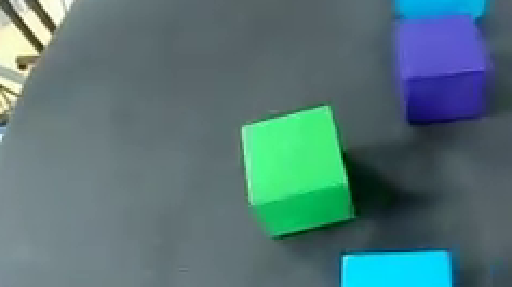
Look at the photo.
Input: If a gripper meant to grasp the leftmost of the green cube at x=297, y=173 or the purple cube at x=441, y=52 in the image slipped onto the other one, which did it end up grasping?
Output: the purple cube
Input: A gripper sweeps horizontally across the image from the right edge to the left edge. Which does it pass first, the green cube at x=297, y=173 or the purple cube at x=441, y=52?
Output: the purple cube
